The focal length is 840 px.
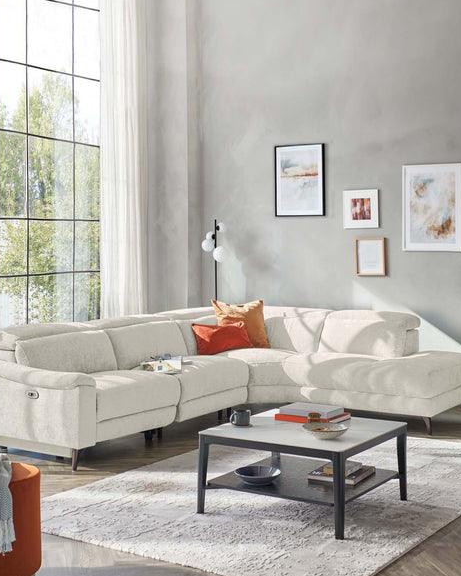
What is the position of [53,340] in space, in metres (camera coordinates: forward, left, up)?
(6.03, 1.27, -0.38)

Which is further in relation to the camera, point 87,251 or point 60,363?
point 87,251

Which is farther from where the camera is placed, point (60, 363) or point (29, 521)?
point (60, 363)

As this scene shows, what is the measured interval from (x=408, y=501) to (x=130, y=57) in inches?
216

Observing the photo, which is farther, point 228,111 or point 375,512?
point 228,111

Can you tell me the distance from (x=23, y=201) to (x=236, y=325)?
2163mm

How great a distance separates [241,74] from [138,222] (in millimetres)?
1832

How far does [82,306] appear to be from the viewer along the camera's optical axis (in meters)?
8.12

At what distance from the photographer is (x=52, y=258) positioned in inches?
304

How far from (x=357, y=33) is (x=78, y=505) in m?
5.26

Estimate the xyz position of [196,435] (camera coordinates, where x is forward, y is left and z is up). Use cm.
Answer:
(641, 26, -113)

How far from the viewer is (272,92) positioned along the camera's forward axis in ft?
27.4

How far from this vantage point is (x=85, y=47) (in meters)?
8.05

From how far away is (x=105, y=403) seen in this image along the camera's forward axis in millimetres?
5407

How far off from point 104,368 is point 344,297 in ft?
8.91

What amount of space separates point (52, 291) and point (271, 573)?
4668 millimetres

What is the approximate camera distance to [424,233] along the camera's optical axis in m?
7.55

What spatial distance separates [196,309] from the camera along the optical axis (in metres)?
7.78

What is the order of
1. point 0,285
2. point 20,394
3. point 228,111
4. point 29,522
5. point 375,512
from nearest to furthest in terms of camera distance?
point 29,522, point 375,512, point 20,394, point 0,285, point 228,111

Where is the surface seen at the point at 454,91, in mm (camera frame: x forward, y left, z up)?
(7416, -1973, 1731)

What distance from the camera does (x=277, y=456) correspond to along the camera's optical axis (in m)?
4.87

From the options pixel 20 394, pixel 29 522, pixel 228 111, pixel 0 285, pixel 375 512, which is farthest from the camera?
pixel 228 111

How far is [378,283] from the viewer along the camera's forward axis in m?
7.84
